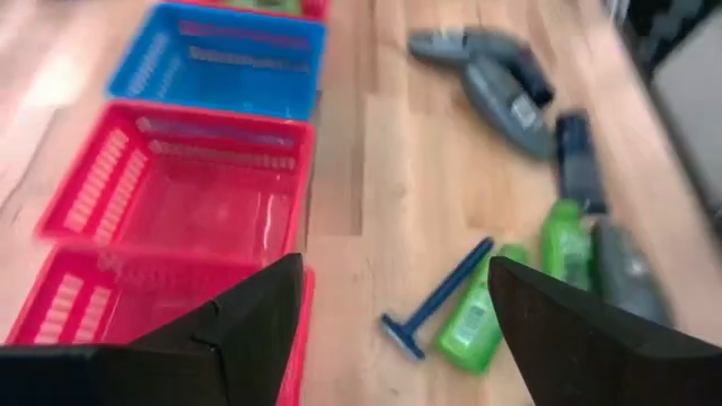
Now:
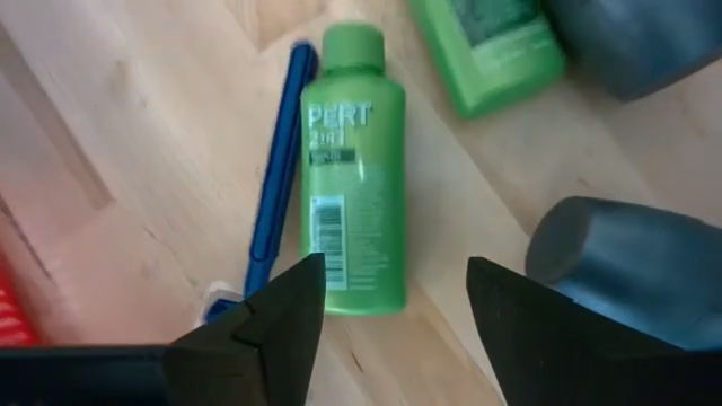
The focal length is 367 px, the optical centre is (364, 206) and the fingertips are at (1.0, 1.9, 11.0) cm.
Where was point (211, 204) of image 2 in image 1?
[407, 270]
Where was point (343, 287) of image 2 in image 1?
[466, 343]
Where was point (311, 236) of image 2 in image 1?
[465, 314]
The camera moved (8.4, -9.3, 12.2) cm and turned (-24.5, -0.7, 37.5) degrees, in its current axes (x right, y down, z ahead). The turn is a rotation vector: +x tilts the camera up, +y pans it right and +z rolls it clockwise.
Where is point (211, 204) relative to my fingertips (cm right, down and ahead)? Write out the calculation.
In image 1: (407, 270)
Lens distortion: small
Without the rotation = (407, 270) rotated by (24.5, 0.7, -37.5) degrees = (392, 79)
Parallax in x = 392 - 211 = 181 px
Pixels from centre = 392 - 364 = 28 px
Depth = (focal length * move right - pixels from centre * move ahead) / parallax = (367 * 8.4 - 28 * 12.2) / 181 = (3082.8 - 341.6) / 181 = 2741.2 / 181 = 15.1 cm
Right of the camera = (x - centre x) * depth / focal length = (211 - 364) * 15.1 / 367 = -6.3 cm
Down from the camera = (y - centre y) * depth / focal length = (204 - 206) * 15.1 / 367 = -0.1 cm
Offset = (right, down, depth) - fingertips = (-6.3, -0.1, 15.1) - (1.0, 1.9, 11.0) = (-7.3, -2.0, 4.1) cm
Would the fingertips close on that exact spot? no
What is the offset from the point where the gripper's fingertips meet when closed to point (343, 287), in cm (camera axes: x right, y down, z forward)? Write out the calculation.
In image 1: (466, 343)
Lens distortion: small
Without the rotation = (466, 343) rotated by (24.5, 0.7, -37.5) degrees = (480, 102)
Parallax in y = 102 - 287 = -185 px
Pixels from centre = 102 - 206 = -104 px
Depth = (focal length * move down - pixels from centre * move ahead) / parallax = (367 * (-9.3) - (-104) * 12.2) / (-185) = (-3413.1 - (-1268.8)) / (-185) = -2144.3 / (-185) = 11.6 cm
Right of the camera = (x - centre x) * depth / focal length = (343 - 364) * 11.6 / 367 = -0.7 cm
Down from the camera = (y - centre y) * depth / focal length = (287 - 206) * 11.6 / 367 = 2.6 cm
Offset = (right, down, depth) - fingertips = (-0.7, 2.6, 11.6) - (1.0, 1.9, 11.0) = (-1.7, 0.7, 0.6) cm
Would the fingertips close on that exact spot? yes
